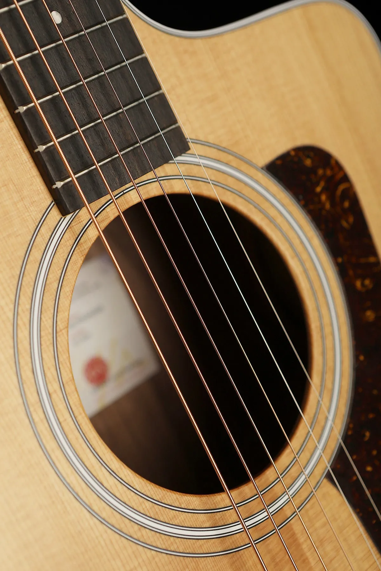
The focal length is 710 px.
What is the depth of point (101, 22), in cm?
26.7
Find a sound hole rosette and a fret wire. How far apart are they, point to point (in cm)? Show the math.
Sound hole rosette: at (63, 384), depth ≈ 25.3 cm
Fret wire: at (113, 156), depth ≈ 26.5 cm
Offset across the image ≈ 8.5 cm
Depth offset = 26.5 - 25.3 = 1.2 cm
Distance = √(offset across the image² + depth offset²) = √(8.5² + 1.2²) = 8.6 cm
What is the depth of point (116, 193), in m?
0.27
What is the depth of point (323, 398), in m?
0.31
